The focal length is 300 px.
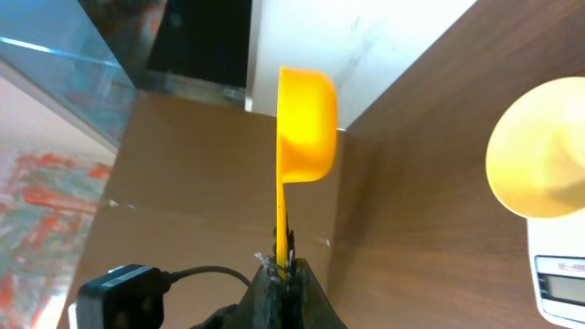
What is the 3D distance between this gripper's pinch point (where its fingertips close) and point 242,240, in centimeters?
87.4

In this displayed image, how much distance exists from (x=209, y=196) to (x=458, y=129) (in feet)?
2.366

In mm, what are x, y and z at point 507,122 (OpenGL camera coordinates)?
(217, 42, -293)

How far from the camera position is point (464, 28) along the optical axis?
0.523 m

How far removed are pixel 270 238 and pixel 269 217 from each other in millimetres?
69

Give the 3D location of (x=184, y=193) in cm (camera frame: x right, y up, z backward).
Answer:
(-33.4, -9.3, -93.7)

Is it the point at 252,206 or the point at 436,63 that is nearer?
the point at 436,63

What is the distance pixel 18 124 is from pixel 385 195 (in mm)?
1629

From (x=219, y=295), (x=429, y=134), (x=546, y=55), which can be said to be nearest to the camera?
(x=546, y=55)

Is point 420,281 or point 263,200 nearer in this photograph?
point 420,281

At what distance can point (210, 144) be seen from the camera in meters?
0.983

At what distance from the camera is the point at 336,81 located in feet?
2.648

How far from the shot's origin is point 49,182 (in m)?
1.633

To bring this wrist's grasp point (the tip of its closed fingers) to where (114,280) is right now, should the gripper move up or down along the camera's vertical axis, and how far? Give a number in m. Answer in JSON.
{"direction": "down", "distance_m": 0.038}

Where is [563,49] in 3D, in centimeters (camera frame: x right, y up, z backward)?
(31.5, 13.1, -33.9)

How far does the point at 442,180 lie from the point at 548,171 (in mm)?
221

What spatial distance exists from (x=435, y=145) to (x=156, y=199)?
0.794 m

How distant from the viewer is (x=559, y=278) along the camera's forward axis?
0.910ft

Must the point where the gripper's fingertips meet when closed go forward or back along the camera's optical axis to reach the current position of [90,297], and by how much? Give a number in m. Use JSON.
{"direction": "forward", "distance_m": 0.082}

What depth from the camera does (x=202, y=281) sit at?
0.893m

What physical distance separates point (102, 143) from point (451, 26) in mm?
1567

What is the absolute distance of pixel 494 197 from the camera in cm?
39.1

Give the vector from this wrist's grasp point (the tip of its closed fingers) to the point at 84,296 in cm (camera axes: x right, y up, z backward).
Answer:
(-12.5, -4.6, -8.4)

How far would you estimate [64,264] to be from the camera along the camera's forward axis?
5.133 feet

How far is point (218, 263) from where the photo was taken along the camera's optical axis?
908 mm

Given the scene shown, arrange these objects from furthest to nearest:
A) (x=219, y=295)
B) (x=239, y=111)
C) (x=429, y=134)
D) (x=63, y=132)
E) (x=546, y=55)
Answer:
1. (x=63, y=132)
2. (x=239, y=111)
3. (x=219, y=295)
4. (x=429, y=134)
5. (x=546, y=55)

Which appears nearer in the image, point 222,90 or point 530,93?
point 530,93
